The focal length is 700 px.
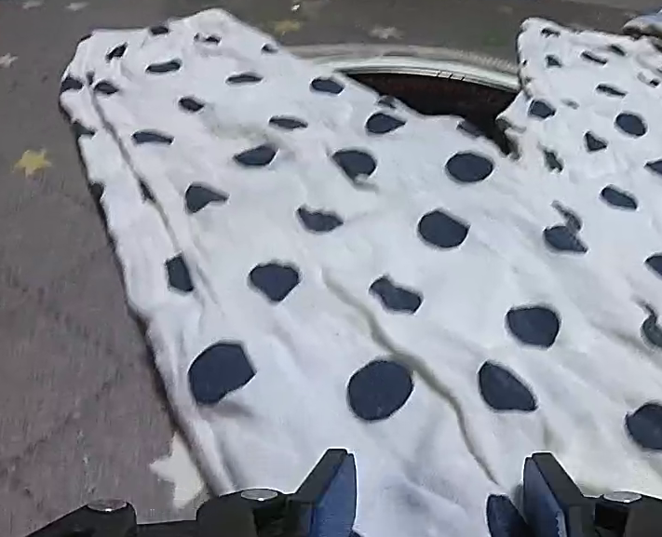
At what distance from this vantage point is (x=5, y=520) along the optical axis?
15.9 centimetres

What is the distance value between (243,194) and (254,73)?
14.4 centimetres

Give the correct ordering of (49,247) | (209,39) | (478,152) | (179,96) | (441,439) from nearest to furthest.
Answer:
1. (441,439)
2. (49,247)
3. (478,152)
4. (179,96)
5. (209,39)

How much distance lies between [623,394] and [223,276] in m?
0.134

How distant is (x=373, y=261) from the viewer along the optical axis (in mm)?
251

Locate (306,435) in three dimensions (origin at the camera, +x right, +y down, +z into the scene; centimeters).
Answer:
(-0.7, 4.3, 17.6)

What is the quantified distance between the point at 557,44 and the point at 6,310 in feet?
1.405

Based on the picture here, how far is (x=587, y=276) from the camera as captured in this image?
24.0 centimetres

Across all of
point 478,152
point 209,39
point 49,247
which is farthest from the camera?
point 209,39

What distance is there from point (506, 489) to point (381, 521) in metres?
0.032

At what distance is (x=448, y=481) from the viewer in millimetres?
161

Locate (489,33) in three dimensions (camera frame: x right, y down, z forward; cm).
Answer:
(12.3, -19.2, 52.6)

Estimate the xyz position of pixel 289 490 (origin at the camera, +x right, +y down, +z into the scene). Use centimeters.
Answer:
(-1.1, 5.2, 15.9)

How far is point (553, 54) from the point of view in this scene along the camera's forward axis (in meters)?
0.474

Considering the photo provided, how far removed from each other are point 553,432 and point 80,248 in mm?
184

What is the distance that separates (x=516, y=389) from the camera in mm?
187

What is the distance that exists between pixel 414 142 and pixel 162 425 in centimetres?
19.4

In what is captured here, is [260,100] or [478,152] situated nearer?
[478,152]

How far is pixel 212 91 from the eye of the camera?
373mm

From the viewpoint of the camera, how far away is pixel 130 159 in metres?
0.302

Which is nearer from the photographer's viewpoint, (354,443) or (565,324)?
(354,443)

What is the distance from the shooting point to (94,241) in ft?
0.852

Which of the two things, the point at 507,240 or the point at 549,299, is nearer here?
the point at 549,299
